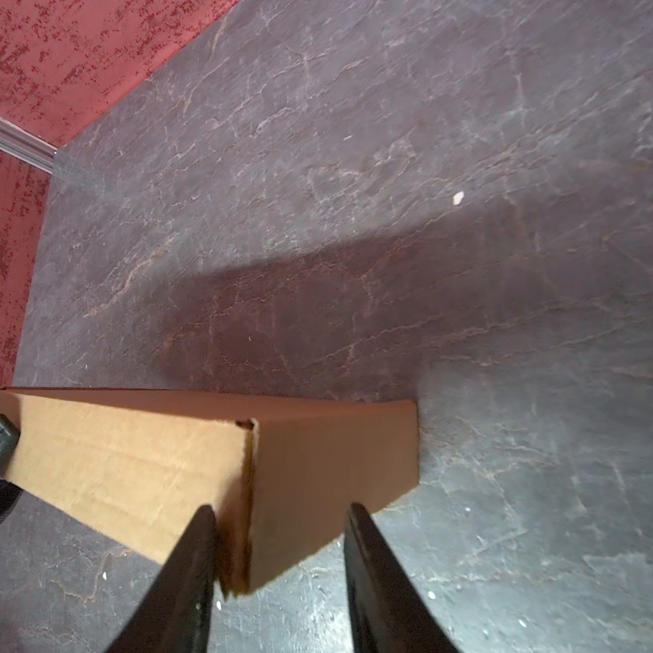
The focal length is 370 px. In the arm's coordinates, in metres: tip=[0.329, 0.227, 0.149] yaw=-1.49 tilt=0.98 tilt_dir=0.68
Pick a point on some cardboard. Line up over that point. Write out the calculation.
Cardboard: pixel (127, 456)
Going straight down, the gripper lands at: (271, 526)
Error right in the image ~ -0.048 m
Error up in the image ~ 0.015 m
Image right, in the arm's axes = (cos(yaw), sin(yaw)) = (cos(-1.49), sin(-1.49)) = (0.081, -0.997)
Image up, in the arm's axes = (-sin(yaw), cos(yaw)) = (0.997, 0.081)
Move = error right * image right + error up * image up = -0.048 * (0.081, -0.997) + 0.015 * (0.997, 0.081) = (0.011, 0.049) m
New position = tip + move = (0.329, 0.227) + (0.011, 0.049) = (0.340, 0.276) m
Distance to move = sqrt(0.011**2 + 0.049**2) = 0.050 m
Lined up already (within 0.02 m)? 0.050 >= 0.02, so no
